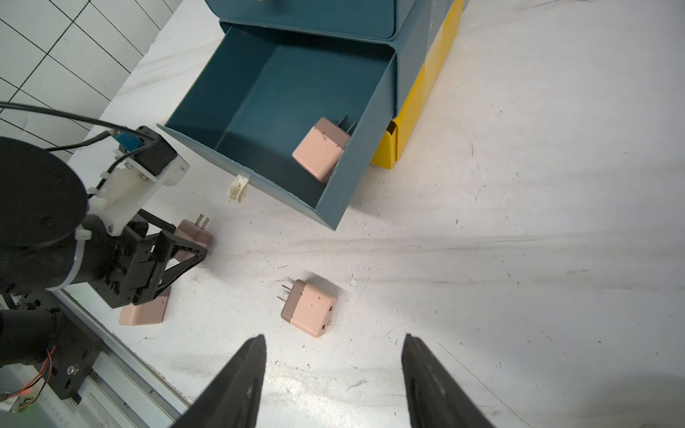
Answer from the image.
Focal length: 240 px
Question: How much more forward travel do the fingers need to be level with the drawer at (277, 79) in meters?
Answer: 0.241

Question: How much more forward travel do the fingers need to be level with the yellow block at (393, 143) in meters?
Answer: 0.202

Question: The yellow block at (393, 143) is the target. How far do I shift sideways and vertically to align in meters?
Answer: 0.062 to the right / 0.036 up

Question: To aim at the drawer at (277, 79), where should the TCP go, across and up or down in meters?
Answer: 0.066 to the left / 0.094 up

